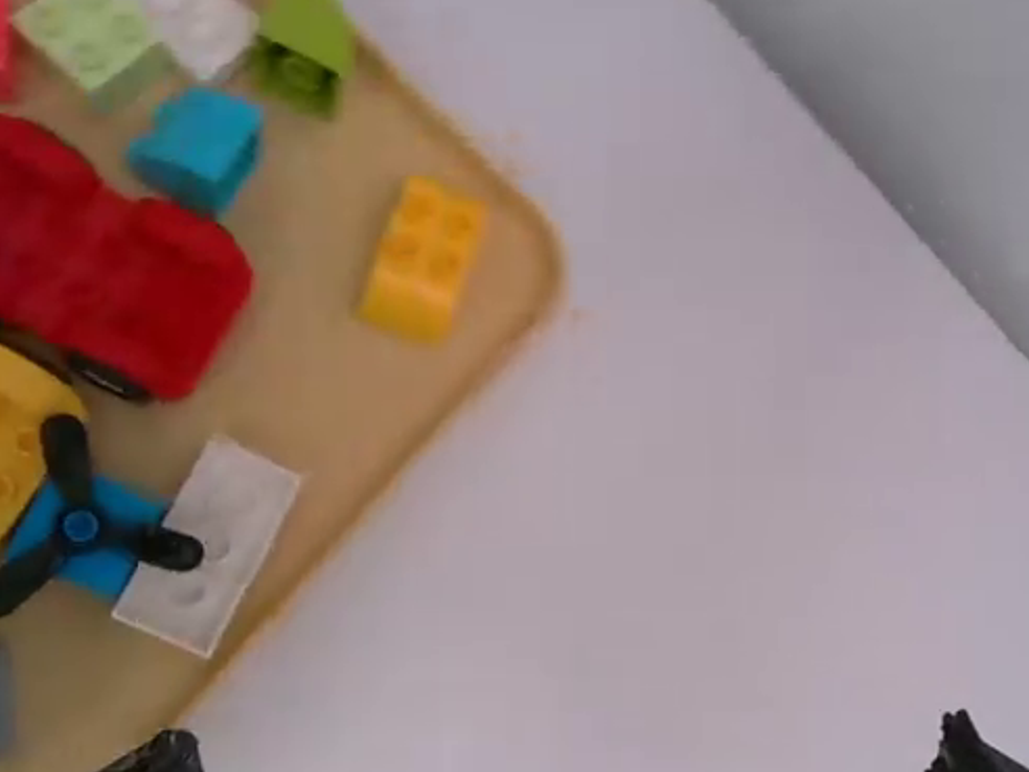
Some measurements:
### Moving the small yellow brick at pixel (419, 262) toward the black propeller: is that a move to the left or to the right in this view?
left

### In the robot's view, is the small yellow brick at pixel (419, 262) narrower than 6 cm? Answer yes or no.
yes

### For a robot that picked up the white plate at pixel (222, 538), which way would it carry it to reach the small yellow brick at pixel (419, 262), left or right in the frame?
right

### Which way does the white plate at pixel (222, 538) have to go in the picture to reach the small yellow brick at pixel (419, 262)? Up or down?
up

### Ignoring left and right, is the black propeller up or down from the small yellow brick at pixel (419, 262) in the picture?
down

